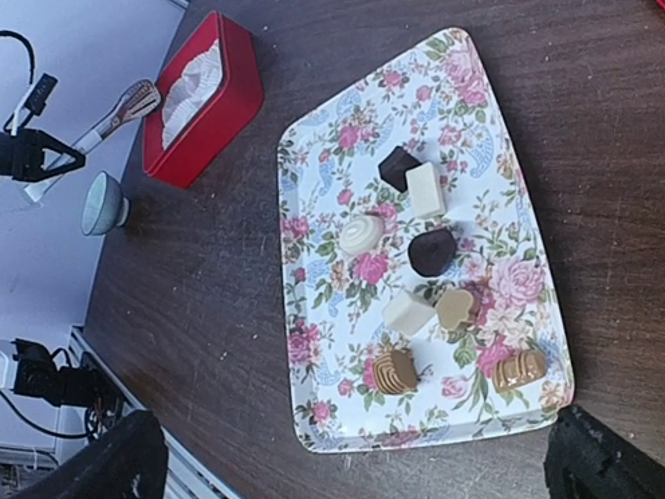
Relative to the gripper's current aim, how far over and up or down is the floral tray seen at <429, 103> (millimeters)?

right 61; up 15

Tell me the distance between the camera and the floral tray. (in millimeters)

350

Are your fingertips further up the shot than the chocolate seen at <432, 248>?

no

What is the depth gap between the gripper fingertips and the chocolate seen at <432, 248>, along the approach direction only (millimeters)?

188

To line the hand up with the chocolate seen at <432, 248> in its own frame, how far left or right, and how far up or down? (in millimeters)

right 51; down 58

